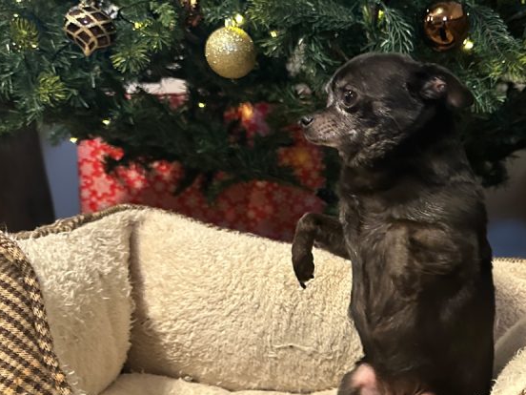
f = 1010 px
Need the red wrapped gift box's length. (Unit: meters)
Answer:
~0.40 m
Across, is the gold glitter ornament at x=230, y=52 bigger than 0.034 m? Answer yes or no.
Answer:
Yes
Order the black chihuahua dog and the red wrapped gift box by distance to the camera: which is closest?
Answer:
The black chihuahua dog
